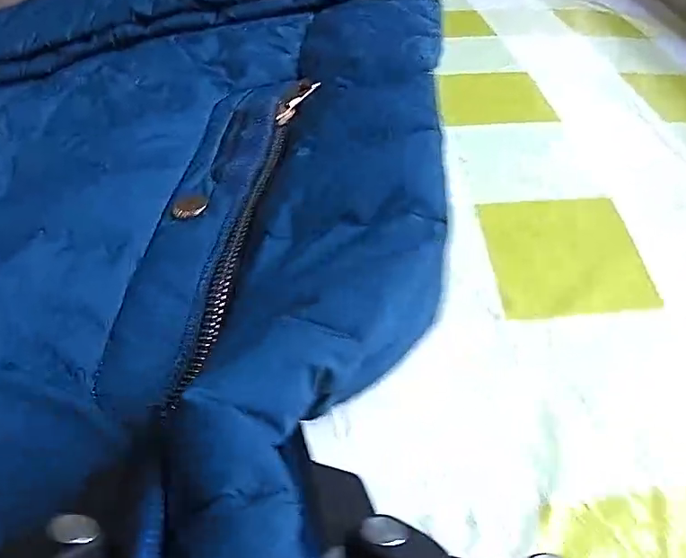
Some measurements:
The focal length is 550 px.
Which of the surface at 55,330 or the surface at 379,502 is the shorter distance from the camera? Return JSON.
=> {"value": "surface at 379,502"}
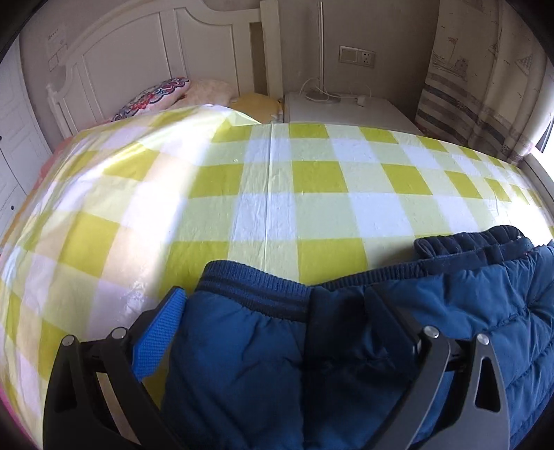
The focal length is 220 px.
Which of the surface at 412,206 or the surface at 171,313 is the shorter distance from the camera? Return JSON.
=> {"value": "surface at 171,313"}
